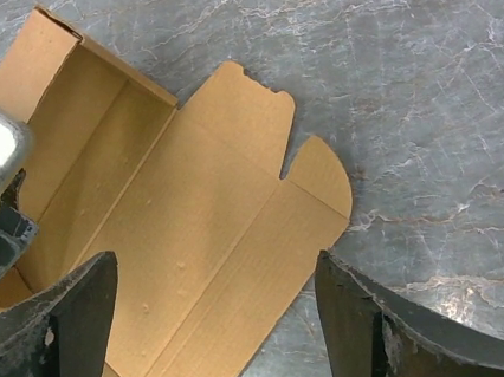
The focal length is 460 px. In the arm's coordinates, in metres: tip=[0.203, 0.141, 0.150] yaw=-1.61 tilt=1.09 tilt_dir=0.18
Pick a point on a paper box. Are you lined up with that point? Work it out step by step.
Paper box: pixel (143, 179)
Going straight down, the gripper lands at: (304, 273)
Error right in the image: about -0.109 m
Error up in the image: about 0.067 m
Image right, in the arm's axes = (cos(yaw), sin(yaw)) = (cos(-1.61), sin(-1.61)) = (-0.039, -0.999)
Image up, in the arm's axes = (-sin(yaw), cos(yaw)) = (0.999, -0.039)
Move = error right * image right + error up * image up = -0.109 * (-0.039, -0.999) + 0.067 * (0.999, -0.039) = (0.071, 0.106) m
New position = tip + move = (0.203, 0.141) + (0.071, 0.106) = (0.274, 0.247) m
Distance to move = sqrt(0.071^2 + 0.106^2) = 0.128 m
Lined up (within 0.02 m)? 0.128 >= 0.02, so no
